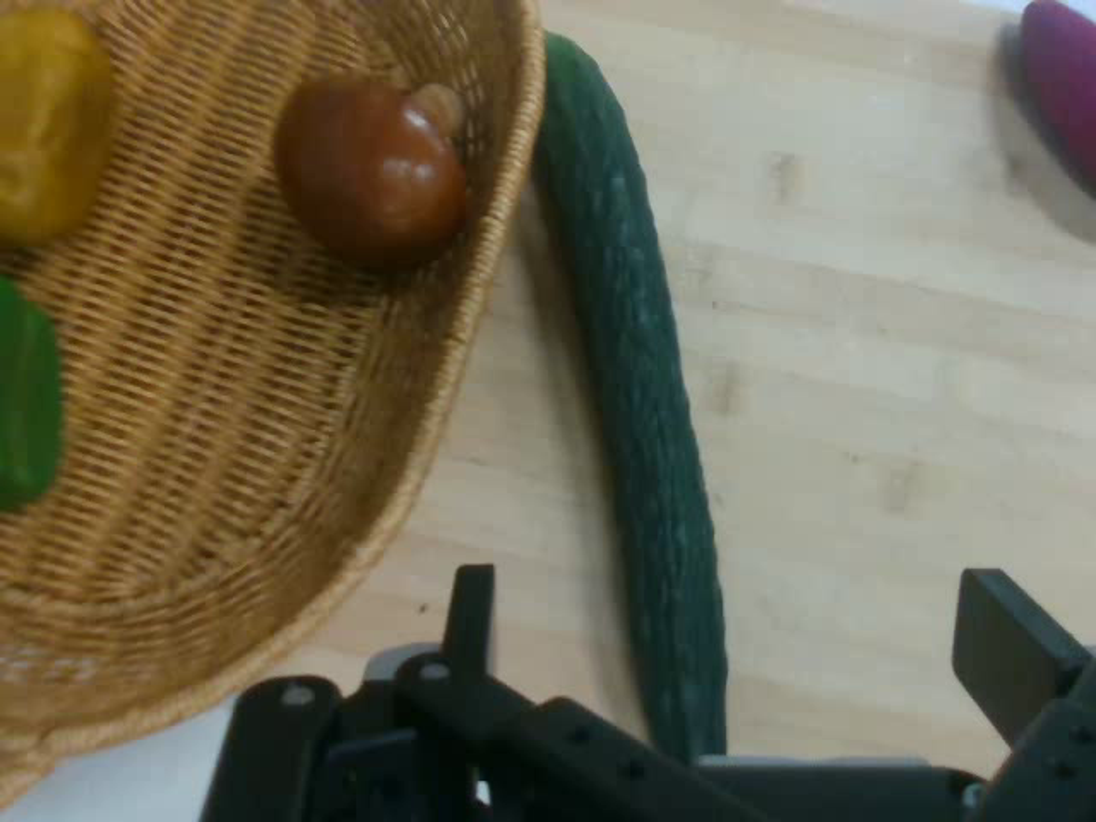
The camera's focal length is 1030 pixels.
- Would moving the brown mushroom rightward in the camera view bring it horizontally closer to the cucumber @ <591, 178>?
- Yes
- Would moving the cucumber leftward in the camera view bring it horizontally closer to the brown mushroom?
- Yes
- Which side of the basket @ <261, 389> do I nudge, right or left, so it ends up farther from the middle of the image?
- Right
